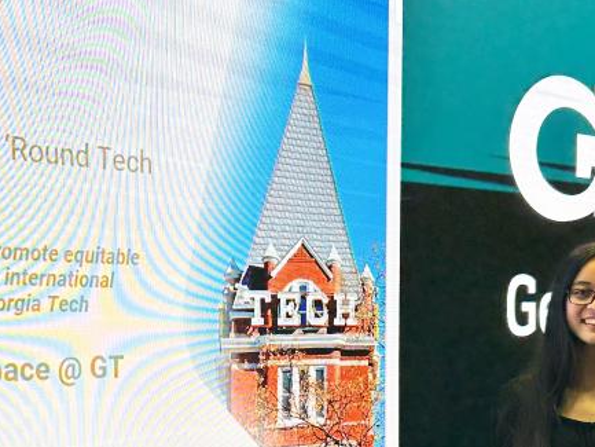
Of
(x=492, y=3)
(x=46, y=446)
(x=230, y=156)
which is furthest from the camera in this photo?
(x=492, y=3)

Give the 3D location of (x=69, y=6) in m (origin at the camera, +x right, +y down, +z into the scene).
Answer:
(-0.44, -0.41, 2.01)

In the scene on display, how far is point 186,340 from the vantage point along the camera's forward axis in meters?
2.14

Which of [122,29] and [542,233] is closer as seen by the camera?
[122,29]

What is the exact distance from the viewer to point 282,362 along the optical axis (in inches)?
91.1

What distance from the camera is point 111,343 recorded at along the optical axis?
2.02 meters

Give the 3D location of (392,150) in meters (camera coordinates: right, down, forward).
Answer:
(0.23, -0.17, 2.58)

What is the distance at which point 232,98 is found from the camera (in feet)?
7.44

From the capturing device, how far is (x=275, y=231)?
2321 millimetres

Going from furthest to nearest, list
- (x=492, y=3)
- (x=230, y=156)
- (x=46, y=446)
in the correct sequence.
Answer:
(x=492, y=3)
(x=230, y=156)
(x=46, y=446)

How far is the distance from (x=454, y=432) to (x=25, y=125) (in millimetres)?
1415

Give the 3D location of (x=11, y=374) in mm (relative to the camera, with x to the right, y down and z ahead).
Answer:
(-523, 276, 1873)

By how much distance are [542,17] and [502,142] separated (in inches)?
15.2

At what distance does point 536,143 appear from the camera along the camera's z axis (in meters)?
2.96

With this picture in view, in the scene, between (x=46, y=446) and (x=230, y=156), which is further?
(x=230, y=156)

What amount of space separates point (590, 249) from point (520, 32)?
83 cm

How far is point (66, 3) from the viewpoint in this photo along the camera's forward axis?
2.01 meters

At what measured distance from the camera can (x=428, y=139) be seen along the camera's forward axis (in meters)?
2.68

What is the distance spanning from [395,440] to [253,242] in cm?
65

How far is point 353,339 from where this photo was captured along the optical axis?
247cm

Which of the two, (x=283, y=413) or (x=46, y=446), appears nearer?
(x=46, y=446)

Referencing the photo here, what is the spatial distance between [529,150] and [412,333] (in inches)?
26.0

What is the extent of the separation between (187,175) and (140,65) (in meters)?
0.24
